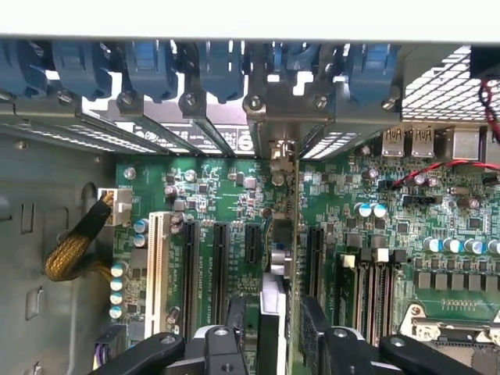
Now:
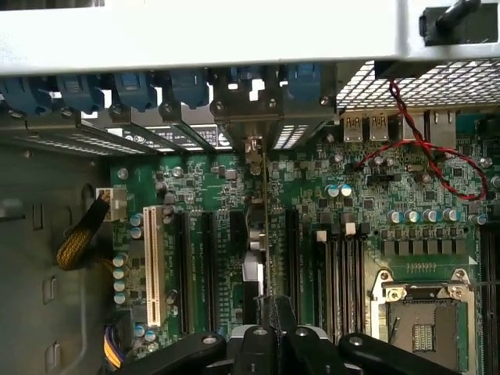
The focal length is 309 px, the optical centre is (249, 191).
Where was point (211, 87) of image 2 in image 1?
[246, 77]
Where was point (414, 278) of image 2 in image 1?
[450, 316]
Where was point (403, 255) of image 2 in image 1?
[439, 289]
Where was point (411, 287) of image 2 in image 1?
[446, 326]
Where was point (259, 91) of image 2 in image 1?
[306, 87]
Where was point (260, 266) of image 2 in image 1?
[282, 295]
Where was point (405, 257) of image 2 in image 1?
[442, 291]
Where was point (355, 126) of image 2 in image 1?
[396, 139]
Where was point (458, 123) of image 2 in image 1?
out of view
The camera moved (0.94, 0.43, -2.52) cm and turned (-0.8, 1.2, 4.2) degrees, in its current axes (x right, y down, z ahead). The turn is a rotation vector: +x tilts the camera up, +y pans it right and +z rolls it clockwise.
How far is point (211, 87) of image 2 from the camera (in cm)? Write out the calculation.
Match in image 1: (246, 77)
Lens distortion: small
Corrected for the turn = (246, 77) rotated by (0.8, -1.2, -4.2) degrees = (231, 73)
Shift in x = 231 - 211 = 20 px
Pixels from centre = 231 - 249 = -18 px
Depth = (focal length * move right - pixels from centre * move ahead) / shift = (309 * 0.94 - (-18) * (-2.52)) / 20 = (290.46 - 45.36) / 20 = 245.1 / 20 = 12.3 cm
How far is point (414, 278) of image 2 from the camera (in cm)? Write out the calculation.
Match in image 1: (450, 316)
Lens distortion: small
Corrected for the turn = (450, 316) rotated by (0.8, -1.2, -4.2) degrees = (448, 295)
Shift in x = 448 - 414 = 34 px
Pixels from centre = 448 - 249 = 199 px
Depth = (focal length * move right - pixels from centre * move ahead) / shift = (309 * 0.94 - 199 * (-2.52)) / 34 = (290.46 - (-501.48)) / 34 = 791.94 / 34 = 23.3 cm
